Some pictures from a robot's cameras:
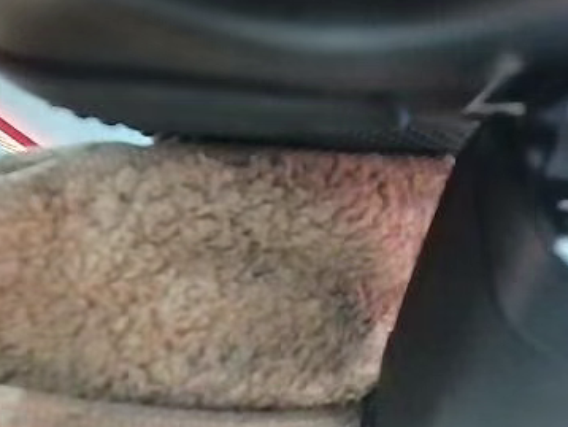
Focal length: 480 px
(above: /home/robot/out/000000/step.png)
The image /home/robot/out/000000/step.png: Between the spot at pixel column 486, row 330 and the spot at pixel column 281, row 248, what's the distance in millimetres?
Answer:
36 mm
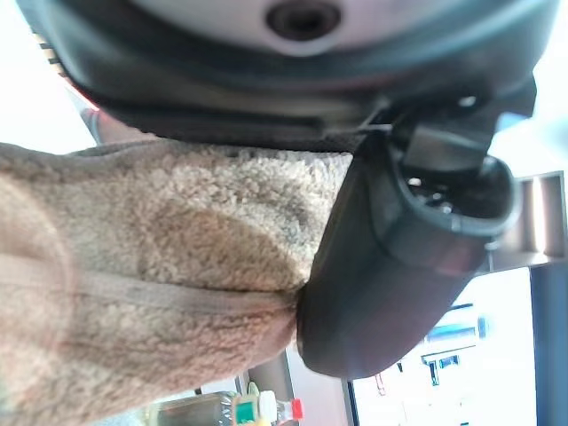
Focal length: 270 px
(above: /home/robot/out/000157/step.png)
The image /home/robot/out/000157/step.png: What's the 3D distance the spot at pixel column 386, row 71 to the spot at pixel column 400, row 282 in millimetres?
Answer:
43 mm
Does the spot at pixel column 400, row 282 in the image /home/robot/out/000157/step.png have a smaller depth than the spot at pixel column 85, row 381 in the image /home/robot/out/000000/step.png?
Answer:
Yes
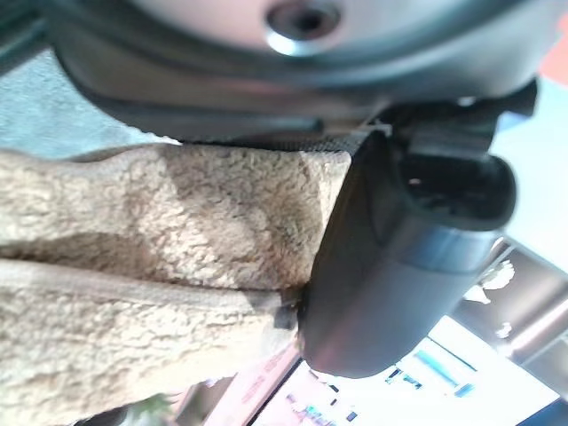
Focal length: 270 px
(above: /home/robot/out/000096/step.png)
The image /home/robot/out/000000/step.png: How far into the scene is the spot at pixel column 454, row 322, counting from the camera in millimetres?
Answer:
61 mm
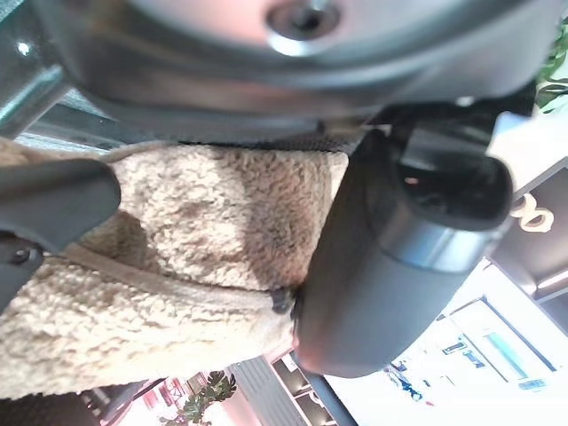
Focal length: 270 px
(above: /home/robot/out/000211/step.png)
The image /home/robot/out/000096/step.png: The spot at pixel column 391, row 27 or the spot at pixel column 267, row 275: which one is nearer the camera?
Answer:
The spot at pixel column 391, row 27
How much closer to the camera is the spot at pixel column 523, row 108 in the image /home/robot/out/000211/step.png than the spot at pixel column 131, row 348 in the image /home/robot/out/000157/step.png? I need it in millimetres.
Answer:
26 mm
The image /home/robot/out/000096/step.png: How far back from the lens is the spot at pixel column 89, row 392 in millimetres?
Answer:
74 mm
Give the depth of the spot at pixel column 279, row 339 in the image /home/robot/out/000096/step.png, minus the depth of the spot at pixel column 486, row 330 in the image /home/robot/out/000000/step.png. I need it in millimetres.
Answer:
24 mm
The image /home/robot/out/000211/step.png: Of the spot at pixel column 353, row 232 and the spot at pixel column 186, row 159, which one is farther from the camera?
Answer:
The spot at pixel column 186, row 159
